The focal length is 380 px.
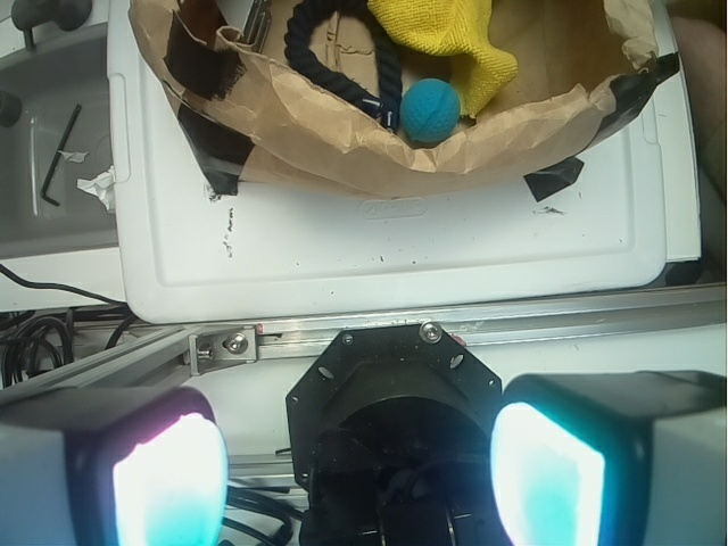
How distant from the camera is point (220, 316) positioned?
10.85 inches

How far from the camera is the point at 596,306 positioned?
0.890 ft

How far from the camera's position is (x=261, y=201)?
0.277 metres

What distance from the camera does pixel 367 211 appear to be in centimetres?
27.5

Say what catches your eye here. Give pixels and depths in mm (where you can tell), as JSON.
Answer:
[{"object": "blue ball", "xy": [430, 110], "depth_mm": 232}, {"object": "aluminium rail", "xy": [512, 325], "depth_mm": 273}, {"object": "dark navy rope ring", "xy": [330, 58]}, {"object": "Allen key", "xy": [57, 159]}, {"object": "yellow cloth", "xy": [462, 39]}, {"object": "white board", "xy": [399, 251]}]

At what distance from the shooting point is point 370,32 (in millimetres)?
258
